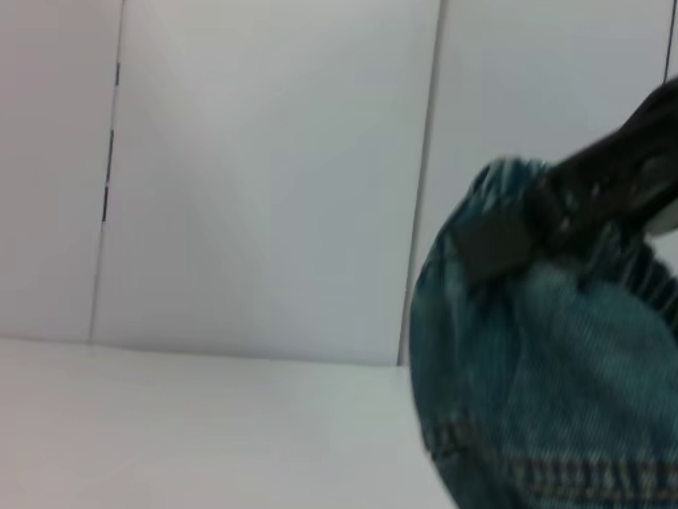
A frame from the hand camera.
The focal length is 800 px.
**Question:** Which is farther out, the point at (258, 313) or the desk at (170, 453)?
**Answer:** I'd go with the point at (258, 313).

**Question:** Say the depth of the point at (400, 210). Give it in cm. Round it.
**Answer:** Around 106 cm.

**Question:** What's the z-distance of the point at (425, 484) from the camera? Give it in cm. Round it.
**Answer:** Somewhere near 58 cm.

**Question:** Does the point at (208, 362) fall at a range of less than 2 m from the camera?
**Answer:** Yes

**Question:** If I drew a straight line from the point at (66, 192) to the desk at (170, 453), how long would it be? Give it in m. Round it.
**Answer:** About 0.47 m, straight-line.

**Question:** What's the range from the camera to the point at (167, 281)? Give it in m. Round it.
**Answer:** Approximately 0.99 m.

